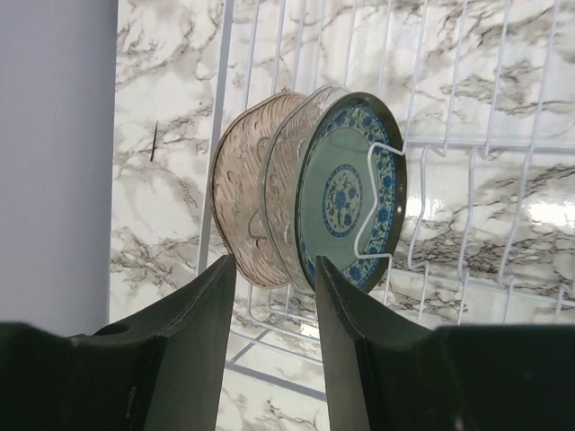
Suppose the dish rack at (480, 148) gets flicked horizontally so it crosses the whole picture before leaving. Does it go right or left?
Answer: left
Suppose the lens faces north horizontally: is the dish rack at (480, 148) more to the east or west of the image centre?
Answer: east
